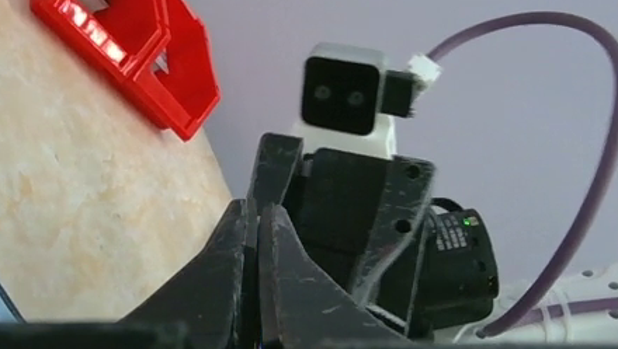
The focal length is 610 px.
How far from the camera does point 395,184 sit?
291 mm

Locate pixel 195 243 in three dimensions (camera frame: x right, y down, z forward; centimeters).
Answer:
(-12.6, 7.6, 67.0)

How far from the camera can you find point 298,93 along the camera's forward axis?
2.900 ft

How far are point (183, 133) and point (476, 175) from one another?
1.297 ft

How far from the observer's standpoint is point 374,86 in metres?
0.312

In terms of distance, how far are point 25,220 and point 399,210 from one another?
27.9 cm

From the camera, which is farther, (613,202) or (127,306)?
(613,202)

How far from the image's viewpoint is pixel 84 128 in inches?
21.60

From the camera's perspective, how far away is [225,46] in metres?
0.908

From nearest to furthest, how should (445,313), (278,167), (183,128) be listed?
(278,167) < (445,313) < (183,128)

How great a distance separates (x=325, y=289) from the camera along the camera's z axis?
0.093 metres

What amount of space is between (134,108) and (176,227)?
5.73 inches

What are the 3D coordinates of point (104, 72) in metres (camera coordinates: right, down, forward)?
(-0.214, -0.107, 0.614)

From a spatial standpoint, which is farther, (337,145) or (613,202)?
(613,202)

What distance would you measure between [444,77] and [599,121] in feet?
0.650

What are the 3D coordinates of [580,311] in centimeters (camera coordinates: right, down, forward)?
(17.3, 8.8, 40.9)

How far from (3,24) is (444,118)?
566 mm

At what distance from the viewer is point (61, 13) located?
532 mm

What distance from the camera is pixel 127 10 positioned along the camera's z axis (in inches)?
25.69

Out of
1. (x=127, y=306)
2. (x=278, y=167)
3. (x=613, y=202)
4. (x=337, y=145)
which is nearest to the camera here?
(x=278, y=167)

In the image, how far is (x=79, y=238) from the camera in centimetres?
47.1

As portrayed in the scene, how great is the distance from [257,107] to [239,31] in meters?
0.120

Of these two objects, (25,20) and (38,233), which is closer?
(38,233)
